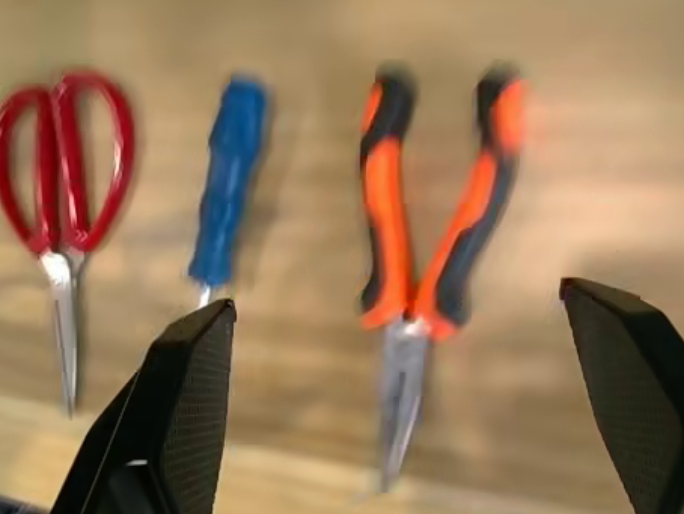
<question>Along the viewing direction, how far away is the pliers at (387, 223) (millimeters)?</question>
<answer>206 millimeters.</answer>
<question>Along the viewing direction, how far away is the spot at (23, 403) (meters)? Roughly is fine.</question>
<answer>0.30 meters.</answer>
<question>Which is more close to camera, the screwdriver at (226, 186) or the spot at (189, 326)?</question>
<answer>The spot at (189, 326).</answer>
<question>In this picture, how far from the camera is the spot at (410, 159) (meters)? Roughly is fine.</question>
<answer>0.22 meters.</answer>
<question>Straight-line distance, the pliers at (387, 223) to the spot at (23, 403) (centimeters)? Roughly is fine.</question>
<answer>22 centimeters.</answer>
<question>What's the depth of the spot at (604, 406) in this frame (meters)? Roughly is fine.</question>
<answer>0.10 meters.</answer>
